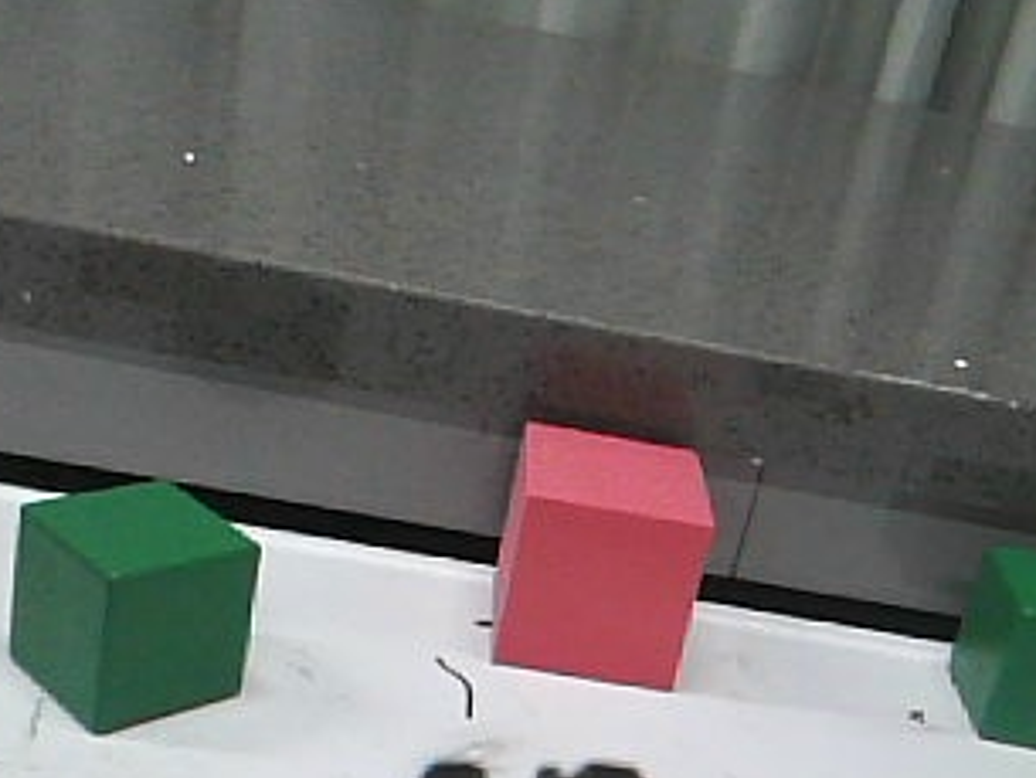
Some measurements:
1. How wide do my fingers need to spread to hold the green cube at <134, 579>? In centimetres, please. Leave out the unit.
6.5
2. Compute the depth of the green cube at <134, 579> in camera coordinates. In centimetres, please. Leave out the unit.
43.5
